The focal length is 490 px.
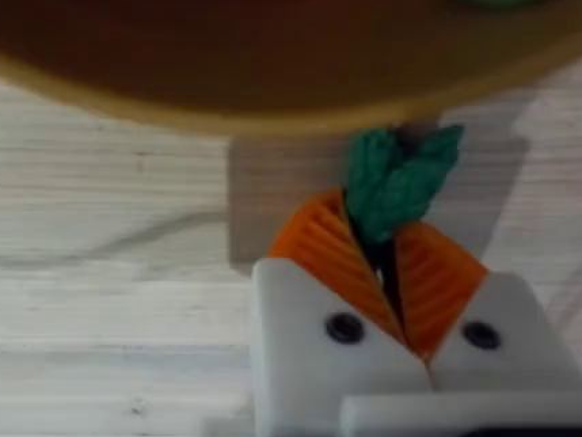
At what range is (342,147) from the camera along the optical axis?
0.177 m

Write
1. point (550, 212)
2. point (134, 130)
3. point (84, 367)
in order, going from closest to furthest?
point (134, 130) < point (550, 212) < point (84, 367)

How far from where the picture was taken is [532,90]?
0.577ft

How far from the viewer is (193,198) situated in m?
0.183

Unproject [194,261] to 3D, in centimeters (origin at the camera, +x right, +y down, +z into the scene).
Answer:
(-3.9, 1.7, 19.7)

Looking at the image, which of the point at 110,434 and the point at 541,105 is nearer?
the point at 541,105

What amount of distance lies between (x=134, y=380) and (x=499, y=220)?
0.174 m

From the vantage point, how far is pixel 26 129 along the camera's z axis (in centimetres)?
16.4

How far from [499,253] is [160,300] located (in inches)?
5.49

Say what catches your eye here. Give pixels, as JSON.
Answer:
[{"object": "vegetable", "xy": [399, 179]}]

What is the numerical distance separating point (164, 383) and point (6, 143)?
0.130 metres

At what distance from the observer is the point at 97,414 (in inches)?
9.33

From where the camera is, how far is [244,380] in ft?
0.762

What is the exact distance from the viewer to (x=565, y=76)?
17.5 cm

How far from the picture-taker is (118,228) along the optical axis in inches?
7.34

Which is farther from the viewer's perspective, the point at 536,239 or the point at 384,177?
the point at 536,239

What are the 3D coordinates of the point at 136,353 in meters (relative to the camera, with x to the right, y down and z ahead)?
(-0.071, 0.062, 0.219)
